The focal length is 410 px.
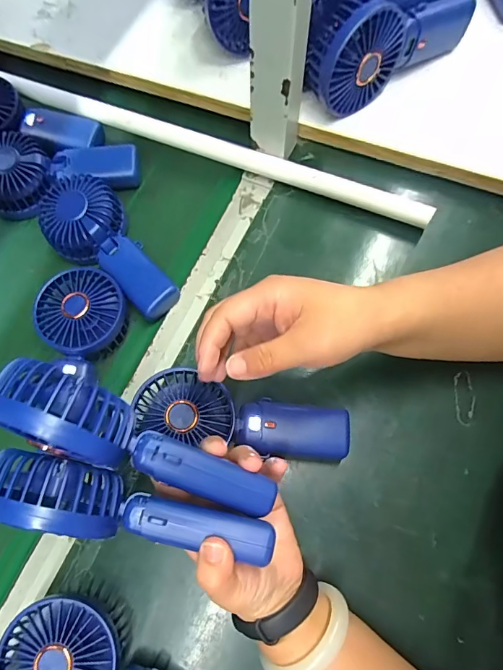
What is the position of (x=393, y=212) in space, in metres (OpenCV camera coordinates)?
(0.138, -0.115, 0.452)

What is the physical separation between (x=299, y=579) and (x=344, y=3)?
485mm

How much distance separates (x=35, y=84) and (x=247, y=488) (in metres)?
0.53

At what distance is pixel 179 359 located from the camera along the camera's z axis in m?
0.40

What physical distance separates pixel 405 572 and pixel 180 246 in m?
0.41

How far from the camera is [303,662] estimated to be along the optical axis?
0.805 ft

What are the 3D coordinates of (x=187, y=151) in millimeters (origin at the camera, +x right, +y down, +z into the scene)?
(-75, -196, 493)

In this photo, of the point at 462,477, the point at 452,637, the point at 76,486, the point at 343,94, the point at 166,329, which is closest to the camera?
the point at 76,486

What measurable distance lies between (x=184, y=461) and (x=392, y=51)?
451 millimetres

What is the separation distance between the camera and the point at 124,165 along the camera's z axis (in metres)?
0.48

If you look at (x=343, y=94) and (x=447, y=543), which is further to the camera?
(x=343, y=94)

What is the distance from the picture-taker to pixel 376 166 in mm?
491

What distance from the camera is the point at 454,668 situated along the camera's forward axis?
11.54 inches

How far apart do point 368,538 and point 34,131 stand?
0.56 meters

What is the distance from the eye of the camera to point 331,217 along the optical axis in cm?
47.1

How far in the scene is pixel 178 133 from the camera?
1.596ft

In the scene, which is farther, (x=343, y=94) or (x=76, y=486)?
(x=343, y=94)

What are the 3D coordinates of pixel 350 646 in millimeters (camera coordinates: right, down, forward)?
(67, 211, 253)

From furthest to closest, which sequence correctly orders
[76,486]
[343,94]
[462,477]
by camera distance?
[343,94]
[462,477]
[76,486]

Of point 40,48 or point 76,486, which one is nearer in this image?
point 76,486

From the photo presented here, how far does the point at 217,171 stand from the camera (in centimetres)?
49.7

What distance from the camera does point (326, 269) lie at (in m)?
0.45

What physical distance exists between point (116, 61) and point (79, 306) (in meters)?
0.32
